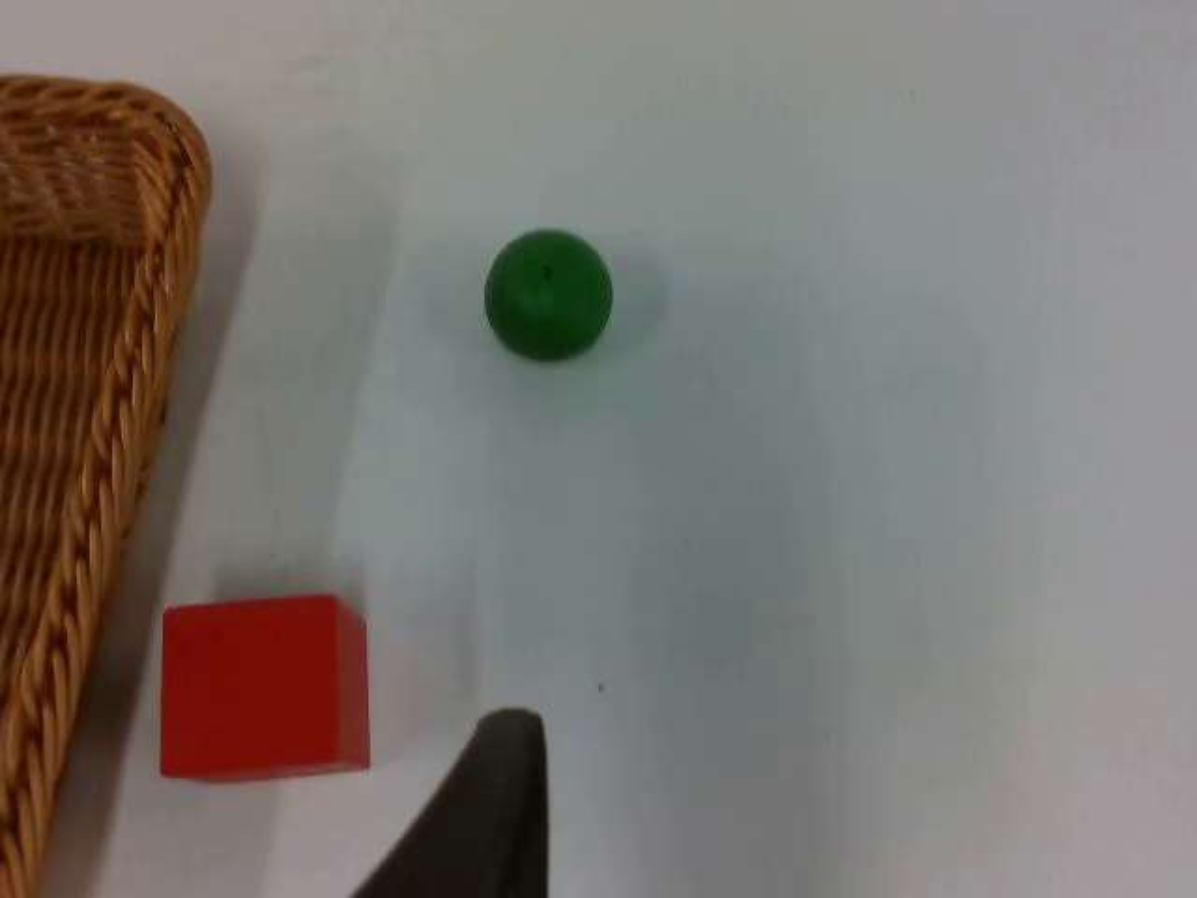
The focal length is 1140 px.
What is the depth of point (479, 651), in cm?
37.8
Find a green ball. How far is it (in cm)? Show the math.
Pixel: (548, 294)
Edge pixels: (548, 229), (548, 362)
Apparent size = 362 - 229 = 133 px
Real size: about 4.5 cm
Distance = focal length * real size / apparent size = 1140 * 4.5 / 133 = 38.6 cm
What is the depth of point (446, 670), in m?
0.376
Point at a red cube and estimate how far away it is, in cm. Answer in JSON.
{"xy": [262, 685], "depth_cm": 32.5}
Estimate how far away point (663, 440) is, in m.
0.401
